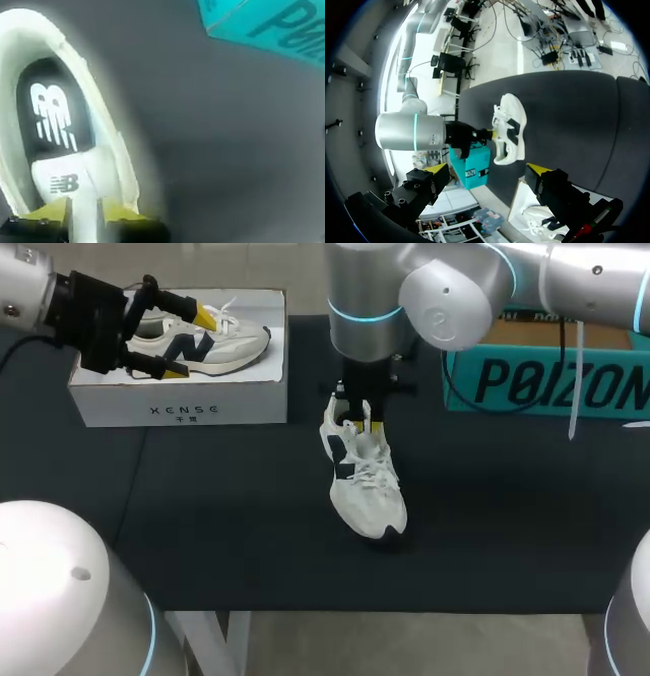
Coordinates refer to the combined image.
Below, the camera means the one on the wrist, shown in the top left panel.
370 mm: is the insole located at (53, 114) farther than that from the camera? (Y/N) N
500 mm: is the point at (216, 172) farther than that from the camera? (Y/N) N
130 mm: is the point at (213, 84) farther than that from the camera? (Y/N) Y
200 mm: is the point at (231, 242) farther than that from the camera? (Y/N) Y
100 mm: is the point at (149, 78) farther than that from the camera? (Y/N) Y
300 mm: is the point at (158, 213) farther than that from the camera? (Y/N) N
